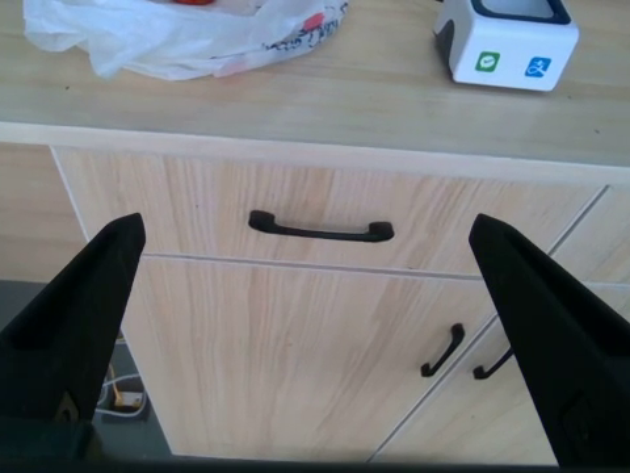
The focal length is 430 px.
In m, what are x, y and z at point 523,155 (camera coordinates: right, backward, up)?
(0.167, -0.365, 0.065)

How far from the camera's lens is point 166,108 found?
35.1cm

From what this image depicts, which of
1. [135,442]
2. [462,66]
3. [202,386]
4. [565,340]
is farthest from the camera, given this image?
[135,442]

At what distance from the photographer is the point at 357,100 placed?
391mm

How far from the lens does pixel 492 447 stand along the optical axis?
0.91m

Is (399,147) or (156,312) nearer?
(399,147)

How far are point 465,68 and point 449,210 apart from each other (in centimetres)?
13.4

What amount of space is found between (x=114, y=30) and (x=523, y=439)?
37.92 inches

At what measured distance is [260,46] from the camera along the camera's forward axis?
0.37 meters

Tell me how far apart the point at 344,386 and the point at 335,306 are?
9.01 inches

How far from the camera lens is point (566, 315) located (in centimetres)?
9.4

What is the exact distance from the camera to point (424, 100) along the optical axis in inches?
15.93

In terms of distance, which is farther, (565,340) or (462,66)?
(462,66)

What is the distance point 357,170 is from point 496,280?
249mm

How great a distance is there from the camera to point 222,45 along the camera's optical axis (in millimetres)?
341

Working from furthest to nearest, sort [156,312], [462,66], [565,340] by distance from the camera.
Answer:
1. [156,312]
2. [462,66]
3. [565,340]

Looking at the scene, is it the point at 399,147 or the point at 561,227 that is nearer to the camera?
the point at 399,147

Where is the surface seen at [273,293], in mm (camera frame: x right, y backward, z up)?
(-48, -493, -66)

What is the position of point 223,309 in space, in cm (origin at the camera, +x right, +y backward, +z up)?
(-11.1, -51.8, -8.9)

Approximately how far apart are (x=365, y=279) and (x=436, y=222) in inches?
4.10

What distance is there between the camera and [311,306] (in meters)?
0.52

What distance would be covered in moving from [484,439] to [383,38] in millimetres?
774

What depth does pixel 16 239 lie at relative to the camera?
1125mm
